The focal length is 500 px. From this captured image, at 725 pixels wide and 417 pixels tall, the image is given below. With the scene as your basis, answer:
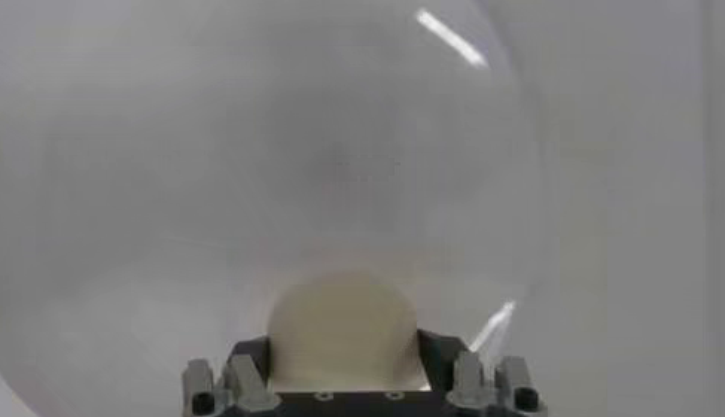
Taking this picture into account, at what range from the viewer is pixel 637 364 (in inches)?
14.21

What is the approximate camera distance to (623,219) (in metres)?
0.35

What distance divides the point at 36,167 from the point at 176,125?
0.07 meters

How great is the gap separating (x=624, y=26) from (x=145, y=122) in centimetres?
31.5

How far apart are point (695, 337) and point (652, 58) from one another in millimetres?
205

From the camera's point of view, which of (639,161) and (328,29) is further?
(639,161)

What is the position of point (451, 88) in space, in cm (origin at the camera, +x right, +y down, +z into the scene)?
(5.2, -7.0, 29.8)

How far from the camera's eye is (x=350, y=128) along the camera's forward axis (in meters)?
0.29

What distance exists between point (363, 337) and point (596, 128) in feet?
0.74

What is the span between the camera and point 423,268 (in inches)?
11.83

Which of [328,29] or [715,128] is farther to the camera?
[715,128]

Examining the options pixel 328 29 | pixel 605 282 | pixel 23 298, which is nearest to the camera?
pixel 23 298

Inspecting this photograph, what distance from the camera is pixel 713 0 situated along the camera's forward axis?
369 mm

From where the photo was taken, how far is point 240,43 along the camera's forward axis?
265 mm

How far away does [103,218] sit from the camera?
0.24 metres

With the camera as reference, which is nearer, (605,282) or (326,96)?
(326,96)

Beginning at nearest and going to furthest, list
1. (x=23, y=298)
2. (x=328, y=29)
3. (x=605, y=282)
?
1. (x=23, y=298)
2. (x=328, y=29)
3. (x=605, y=282)

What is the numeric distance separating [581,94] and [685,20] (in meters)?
0.10

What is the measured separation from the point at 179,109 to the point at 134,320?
11.4 centimetres

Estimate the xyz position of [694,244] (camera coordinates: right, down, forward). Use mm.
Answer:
(241, 27, 375)

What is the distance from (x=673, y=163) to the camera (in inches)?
14.45

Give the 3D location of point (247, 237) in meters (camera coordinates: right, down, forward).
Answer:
(-0.064, 0.016, 0.267)

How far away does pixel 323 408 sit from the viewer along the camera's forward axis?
0.15 metres
